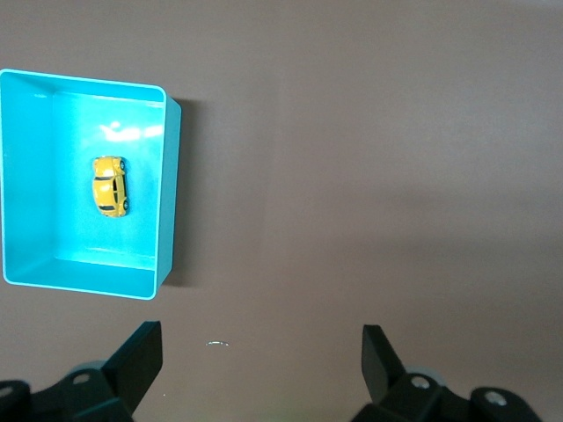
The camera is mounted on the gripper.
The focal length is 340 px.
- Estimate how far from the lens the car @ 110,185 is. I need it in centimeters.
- 56.8 cm
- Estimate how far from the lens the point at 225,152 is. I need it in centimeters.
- 58.8 cm
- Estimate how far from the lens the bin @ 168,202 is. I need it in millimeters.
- 557 mm
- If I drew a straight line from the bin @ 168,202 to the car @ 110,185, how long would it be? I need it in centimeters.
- 10.6 cm
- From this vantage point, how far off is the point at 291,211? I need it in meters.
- 0.604 m
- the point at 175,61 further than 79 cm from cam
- No
